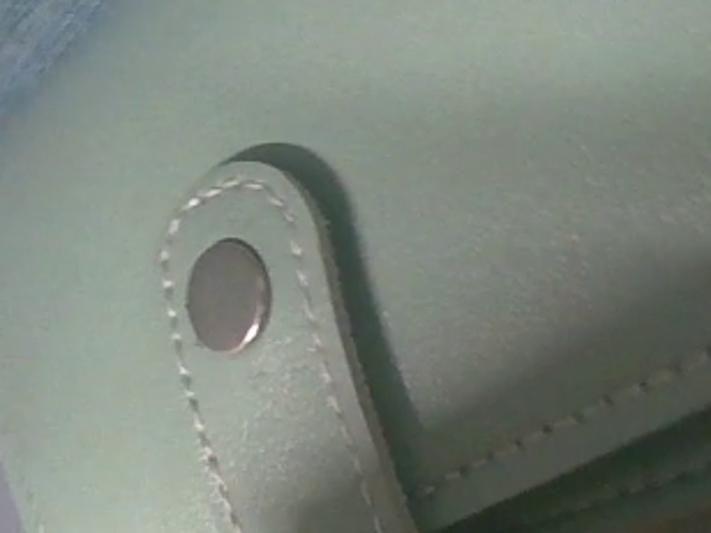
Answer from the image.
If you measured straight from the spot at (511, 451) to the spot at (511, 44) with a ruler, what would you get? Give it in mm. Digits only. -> 35
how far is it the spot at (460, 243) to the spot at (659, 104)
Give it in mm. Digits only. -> 21
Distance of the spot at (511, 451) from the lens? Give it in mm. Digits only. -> 77
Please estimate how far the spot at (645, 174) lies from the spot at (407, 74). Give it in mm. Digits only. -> 26
